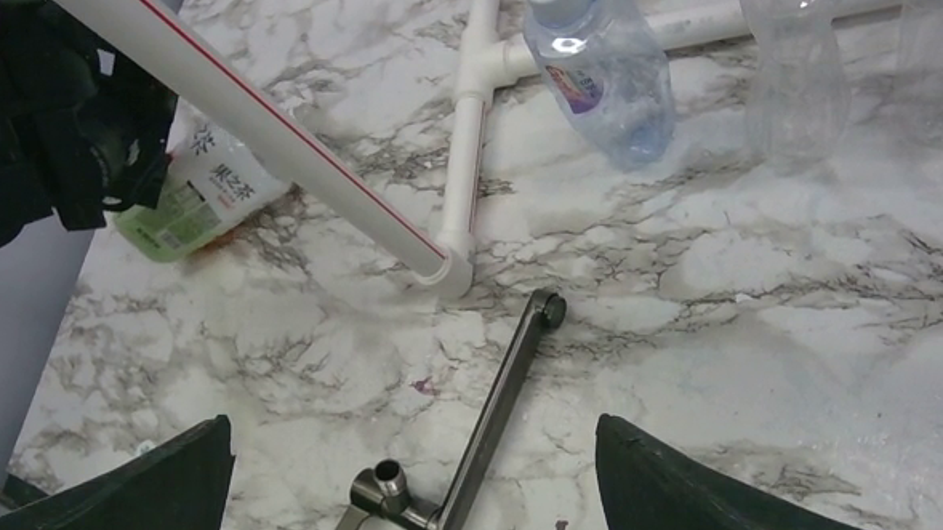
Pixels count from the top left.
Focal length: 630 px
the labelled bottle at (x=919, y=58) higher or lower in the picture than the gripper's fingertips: higher
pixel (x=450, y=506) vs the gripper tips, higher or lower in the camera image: lower
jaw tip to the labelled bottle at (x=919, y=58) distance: 0.424 m
